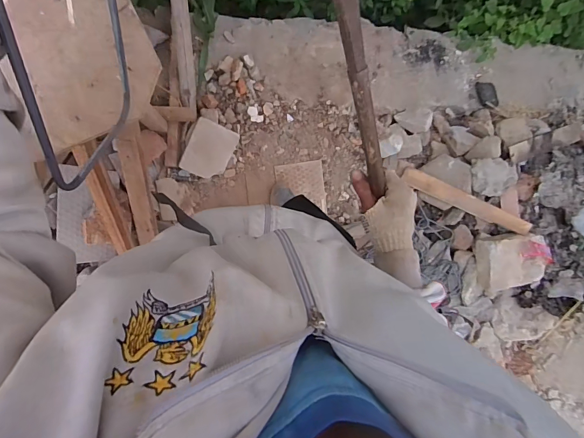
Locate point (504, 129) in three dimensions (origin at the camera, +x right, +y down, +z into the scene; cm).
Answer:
(87.4, -36.9, 151.6)

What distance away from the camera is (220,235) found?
469 millimetres

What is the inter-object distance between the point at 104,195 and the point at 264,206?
0.630m

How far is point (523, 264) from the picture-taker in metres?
1.516

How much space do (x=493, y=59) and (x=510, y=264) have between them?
845 millimetres

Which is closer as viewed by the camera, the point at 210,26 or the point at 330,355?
the point at 330,355

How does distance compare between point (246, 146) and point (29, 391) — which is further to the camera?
point (246, 146)

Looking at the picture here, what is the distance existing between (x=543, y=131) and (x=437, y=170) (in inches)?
19.48

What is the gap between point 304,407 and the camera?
0.159 meters

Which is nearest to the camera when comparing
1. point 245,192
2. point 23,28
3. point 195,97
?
point 23,28

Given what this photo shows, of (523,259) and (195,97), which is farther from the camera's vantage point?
(523,259)

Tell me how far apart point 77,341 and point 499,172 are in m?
1.629

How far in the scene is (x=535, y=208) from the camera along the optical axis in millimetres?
1560

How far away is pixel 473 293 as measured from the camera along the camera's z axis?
1.565 metres

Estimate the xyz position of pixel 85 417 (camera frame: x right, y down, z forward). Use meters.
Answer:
(-0.083, 0.080, 0.142)

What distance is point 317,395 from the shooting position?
0.539 feet

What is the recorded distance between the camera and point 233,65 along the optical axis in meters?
1.341

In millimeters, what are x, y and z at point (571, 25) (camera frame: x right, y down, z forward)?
(1342, -930, 1775)

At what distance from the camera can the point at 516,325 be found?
163.0 cm

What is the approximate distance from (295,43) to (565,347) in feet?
6.048

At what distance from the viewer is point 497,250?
1.474 meters

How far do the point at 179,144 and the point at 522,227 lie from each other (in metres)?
1.395

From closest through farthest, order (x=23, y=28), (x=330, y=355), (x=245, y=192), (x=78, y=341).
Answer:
(x=78, y=341) → (x=330, y=355) → (x=23, y=28) → (x=245, y=192)
